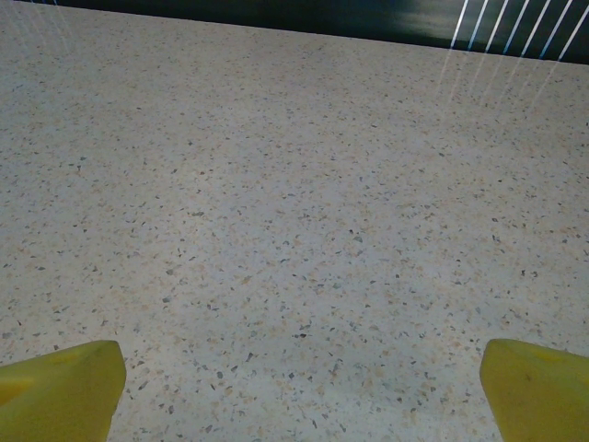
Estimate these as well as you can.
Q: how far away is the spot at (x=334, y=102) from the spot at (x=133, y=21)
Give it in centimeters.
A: That's roughly 28.4 centimeters.
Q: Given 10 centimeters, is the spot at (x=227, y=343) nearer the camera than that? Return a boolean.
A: false
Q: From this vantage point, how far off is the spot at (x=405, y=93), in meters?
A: Close to 0.326 meters.
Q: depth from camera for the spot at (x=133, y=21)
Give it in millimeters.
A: That's 422 millimeters.
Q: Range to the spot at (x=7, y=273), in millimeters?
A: I'd estimate 201 millimeters.
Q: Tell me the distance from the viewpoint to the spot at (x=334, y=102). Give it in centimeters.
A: Looks like 31.4 centimeters.
